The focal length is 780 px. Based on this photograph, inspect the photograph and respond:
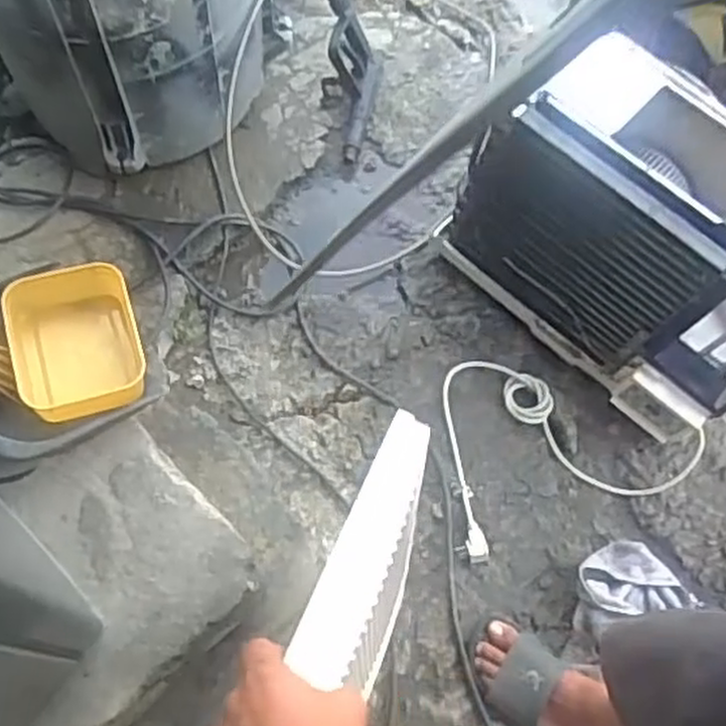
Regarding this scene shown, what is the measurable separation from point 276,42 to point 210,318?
0.499 m

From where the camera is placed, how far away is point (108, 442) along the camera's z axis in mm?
1007

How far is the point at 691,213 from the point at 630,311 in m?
0.167

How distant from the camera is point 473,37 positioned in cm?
182.8

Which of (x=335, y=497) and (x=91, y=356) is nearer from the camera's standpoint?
(x=91, y=356)

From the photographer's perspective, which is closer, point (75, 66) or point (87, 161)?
point (75, 66)

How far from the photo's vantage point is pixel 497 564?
1192mm

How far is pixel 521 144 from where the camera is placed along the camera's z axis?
110.4 centimetres

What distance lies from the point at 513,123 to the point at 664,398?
0.473 metres

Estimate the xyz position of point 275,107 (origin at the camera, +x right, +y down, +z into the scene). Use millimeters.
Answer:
(-164, -469, 1457)

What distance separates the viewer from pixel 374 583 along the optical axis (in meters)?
0.589

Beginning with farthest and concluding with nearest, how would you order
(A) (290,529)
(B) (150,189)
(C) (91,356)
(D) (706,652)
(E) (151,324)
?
(B) (150,189) > (E) (151,324) > (A) (290,529) > (C) (91,356) > (D) (706,652)

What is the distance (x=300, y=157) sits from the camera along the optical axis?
1.431 metres

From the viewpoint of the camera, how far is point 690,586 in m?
1.221

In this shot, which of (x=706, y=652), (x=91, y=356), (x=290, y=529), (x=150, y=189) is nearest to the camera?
(x=706, y=652)

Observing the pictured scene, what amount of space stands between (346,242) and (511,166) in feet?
1.181

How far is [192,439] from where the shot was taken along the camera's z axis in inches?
45.90

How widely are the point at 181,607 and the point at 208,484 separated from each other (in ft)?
0.740

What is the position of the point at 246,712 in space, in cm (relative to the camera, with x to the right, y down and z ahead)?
(-7.4, 22.0, 47.6)

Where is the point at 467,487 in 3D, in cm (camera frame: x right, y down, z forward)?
(16.2, 19.7, 123.8)

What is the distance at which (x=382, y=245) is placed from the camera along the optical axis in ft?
4.754

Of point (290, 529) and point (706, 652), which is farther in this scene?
point (290, 529)

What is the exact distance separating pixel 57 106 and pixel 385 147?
1.928ft
